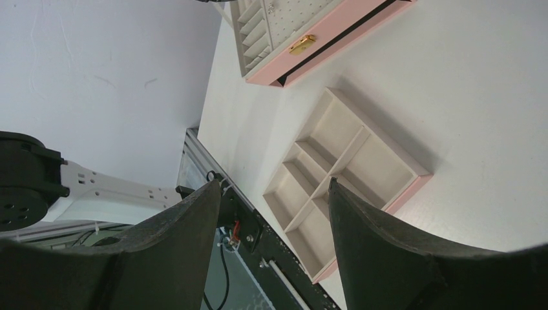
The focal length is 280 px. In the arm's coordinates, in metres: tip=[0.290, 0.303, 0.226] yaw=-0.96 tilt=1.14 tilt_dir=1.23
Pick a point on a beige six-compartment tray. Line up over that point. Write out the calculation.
Beige six-compartment tray: at (343, 148)
Spot straight below the gripper: (439, 163)
Error right in the image ~ -0.118 m
Error up in the image ~ 0.011 m
Image right, in the arm's axes = (cos(yaw), sin(yaw)) = (cos(-0.96), sin(-0.96)) = (0.574, -0.819)
Image up, in the arm's axes = (-sin(yaw), cos(yaw)) = (0.819, 0.574)
Move = error right * image right + error up * image up = -0.118 * (0.574, -0.819) + 0.011 * (0.819, 0.574) = (-0.059, 0.103) m
New position = tip + move = (0.290, 0.303) + (-0.059, 0.103) = (0.231, 0.406) m
Length of the move = sqrt((-0.059)**2 + 0.103**2) = 0.119 m
Already lined up (within 0.02 m)? 0.119 >= 0.02, so no
